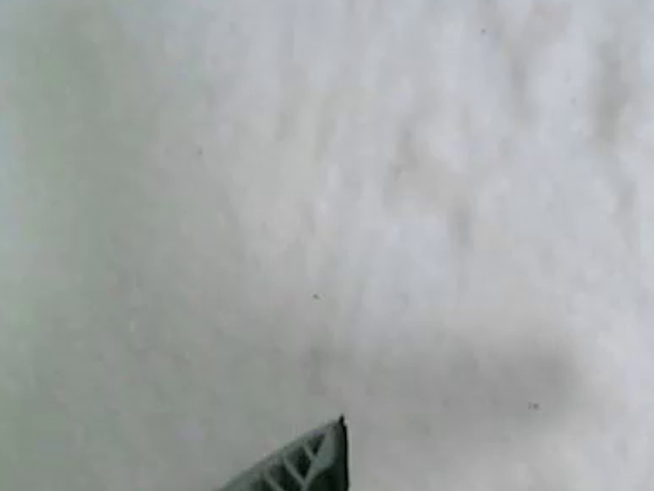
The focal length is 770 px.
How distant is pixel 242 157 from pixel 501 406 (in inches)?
2.66

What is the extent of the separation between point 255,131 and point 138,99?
25mm

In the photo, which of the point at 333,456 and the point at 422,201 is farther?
the point at 422,201

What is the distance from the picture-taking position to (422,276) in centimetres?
14.1

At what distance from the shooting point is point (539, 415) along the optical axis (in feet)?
0.441

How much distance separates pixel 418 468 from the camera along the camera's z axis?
0.139 m

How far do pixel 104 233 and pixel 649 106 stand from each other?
105mm

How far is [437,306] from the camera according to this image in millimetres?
140

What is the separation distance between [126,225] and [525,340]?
80mm

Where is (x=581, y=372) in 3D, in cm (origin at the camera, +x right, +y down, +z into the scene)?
(4.5, 2.3, 13.3)

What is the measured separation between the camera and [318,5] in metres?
0.149

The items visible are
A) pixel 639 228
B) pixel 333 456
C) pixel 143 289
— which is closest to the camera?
pixel 333 456

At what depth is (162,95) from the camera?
15.5 cm

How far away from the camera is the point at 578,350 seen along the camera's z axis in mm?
134

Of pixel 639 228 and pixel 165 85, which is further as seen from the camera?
pixel 165 85

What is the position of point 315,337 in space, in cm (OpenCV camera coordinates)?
(-0.2, 1.7, 14.4)

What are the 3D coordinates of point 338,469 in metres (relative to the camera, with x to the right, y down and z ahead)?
(0.002, 0.033, 0.112)

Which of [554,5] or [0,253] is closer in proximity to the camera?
[554,5]

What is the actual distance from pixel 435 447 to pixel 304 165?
0.190ft

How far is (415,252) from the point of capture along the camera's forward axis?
14.1 centimetres

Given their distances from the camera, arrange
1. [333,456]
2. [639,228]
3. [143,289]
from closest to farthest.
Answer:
[333,456] → [639,228] → [143,289]

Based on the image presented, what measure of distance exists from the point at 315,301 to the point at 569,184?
51mm

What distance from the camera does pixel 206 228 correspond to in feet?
0.495
